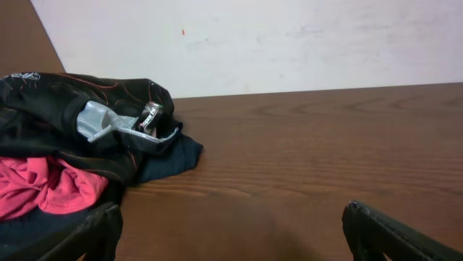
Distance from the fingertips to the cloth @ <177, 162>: 29 centimeters.
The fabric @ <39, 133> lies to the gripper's left.
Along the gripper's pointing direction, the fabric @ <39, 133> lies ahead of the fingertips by 17 centimeters.
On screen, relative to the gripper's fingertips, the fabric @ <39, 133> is higher.
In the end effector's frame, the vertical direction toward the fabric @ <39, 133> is down.
